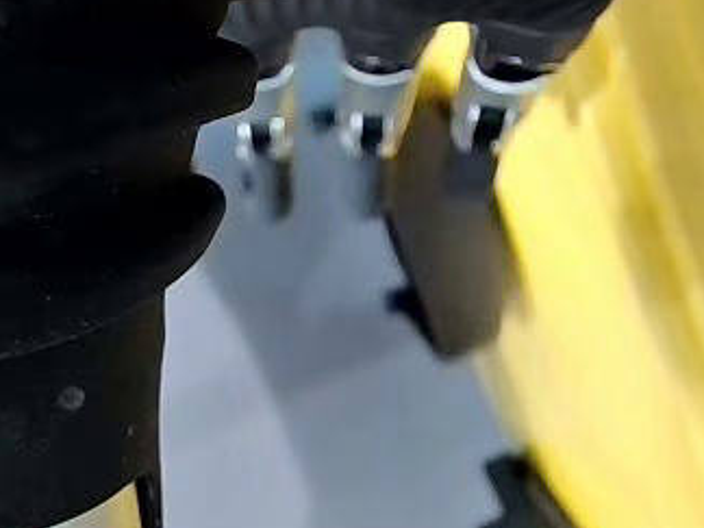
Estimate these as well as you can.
> Out of point (327,11) and point (368,129), which is closer in?
point (327,11)
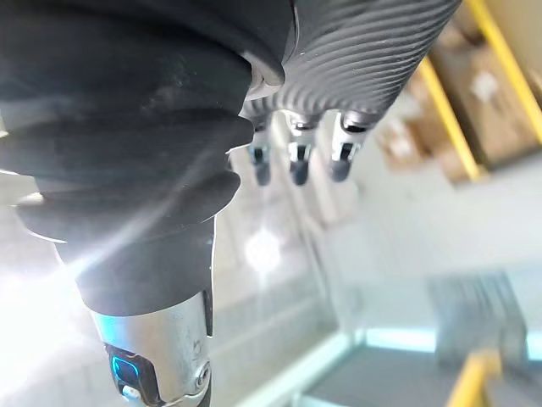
> Out of point (268,86) and point (185,363), which is closer in?
point (268,86)
